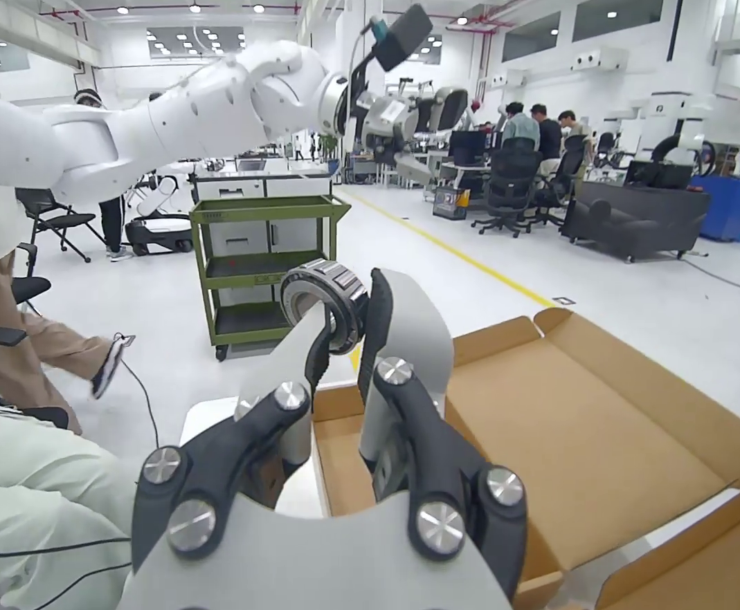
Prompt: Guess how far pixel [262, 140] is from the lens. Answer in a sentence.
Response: I'd estimate 1.5 ft.

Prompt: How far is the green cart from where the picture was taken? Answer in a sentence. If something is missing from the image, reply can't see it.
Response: I'd say 5.6 ft.

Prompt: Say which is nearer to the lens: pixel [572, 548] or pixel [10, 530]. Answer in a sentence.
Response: Pixel [572, 548] is closer to the camera.

